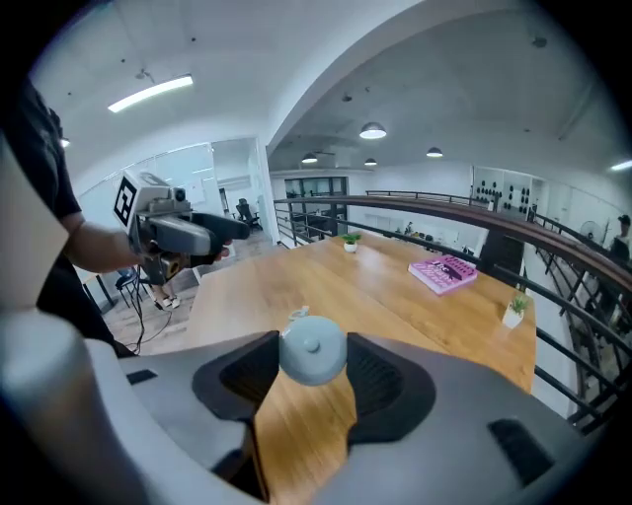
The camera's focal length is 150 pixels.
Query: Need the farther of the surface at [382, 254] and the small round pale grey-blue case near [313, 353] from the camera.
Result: the surface at [382, 254]
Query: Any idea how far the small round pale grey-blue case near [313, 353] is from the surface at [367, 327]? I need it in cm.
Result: 28.0 centimeters
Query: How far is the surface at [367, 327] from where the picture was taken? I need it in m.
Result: 0.323 meters
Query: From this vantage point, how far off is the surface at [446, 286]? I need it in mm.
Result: 363 millimeters
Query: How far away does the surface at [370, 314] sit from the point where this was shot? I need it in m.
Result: 0.359 meters
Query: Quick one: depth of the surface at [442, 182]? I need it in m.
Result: 4.267 meters
